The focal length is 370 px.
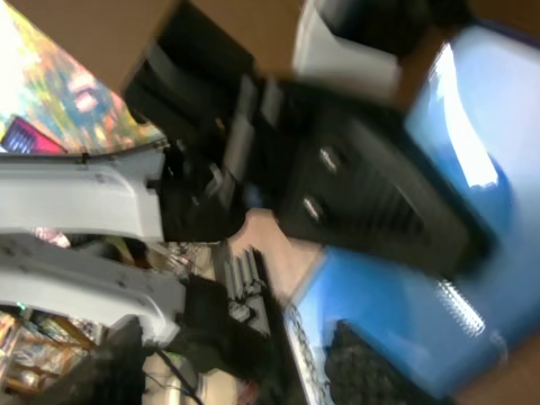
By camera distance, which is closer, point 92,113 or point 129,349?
point 129,349

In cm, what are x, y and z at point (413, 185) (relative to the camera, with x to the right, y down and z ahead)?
(4.6, -0.6, 12.1)

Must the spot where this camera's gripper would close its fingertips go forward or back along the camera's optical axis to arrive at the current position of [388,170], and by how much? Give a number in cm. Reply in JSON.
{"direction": "forward", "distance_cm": 3.3}

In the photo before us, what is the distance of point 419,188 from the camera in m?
0.119

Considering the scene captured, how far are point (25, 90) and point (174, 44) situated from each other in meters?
2.210

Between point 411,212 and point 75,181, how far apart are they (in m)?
0.225

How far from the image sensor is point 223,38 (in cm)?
21.4

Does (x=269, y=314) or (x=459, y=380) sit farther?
(x=269, y=314)

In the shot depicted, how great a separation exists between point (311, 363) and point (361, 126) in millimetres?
376

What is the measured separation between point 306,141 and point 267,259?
0.462 m

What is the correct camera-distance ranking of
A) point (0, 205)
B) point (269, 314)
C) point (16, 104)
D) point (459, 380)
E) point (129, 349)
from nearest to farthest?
point (129, 349) < point (0, 205) < point (459, 380) < point (269, 314) < point (16, 104)

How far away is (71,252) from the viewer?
33.9cm

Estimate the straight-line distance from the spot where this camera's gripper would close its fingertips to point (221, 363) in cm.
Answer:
34.3

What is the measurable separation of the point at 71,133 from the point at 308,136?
7.574 ft

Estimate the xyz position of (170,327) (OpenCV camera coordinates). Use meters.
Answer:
(-0.100, 0.126, 0.360)

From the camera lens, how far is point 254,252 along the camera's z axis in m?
0.616

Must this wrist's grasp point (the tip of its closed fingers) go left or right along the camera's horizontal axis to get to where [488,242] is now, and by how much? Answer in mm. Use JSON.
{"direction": "right", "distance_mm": 72}

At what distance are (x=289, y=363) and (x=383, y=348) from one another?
12.4cm

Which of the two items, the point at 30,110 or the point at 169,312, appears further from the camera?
the point at 30,110

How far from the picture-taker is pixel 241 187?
0.175 metres

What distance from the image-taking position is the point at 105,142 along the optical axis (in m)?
2.151

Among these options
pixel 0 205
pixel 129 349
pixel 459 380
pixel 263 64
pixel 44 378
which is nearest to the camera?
pixel 129 349

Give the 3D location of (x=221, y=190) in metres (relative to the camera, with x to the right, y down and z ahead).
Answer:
(-0.034, -0.008, 0.250)

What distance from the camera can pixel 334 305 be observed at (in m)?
0.465

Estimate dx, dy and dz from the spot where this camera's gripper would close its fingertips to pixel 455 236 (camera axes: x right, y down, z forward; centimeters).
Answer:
(6.2, -2.4, 1.7)

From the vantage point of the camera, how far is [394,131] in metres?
0.133

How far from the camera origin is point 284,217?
168 millimetres
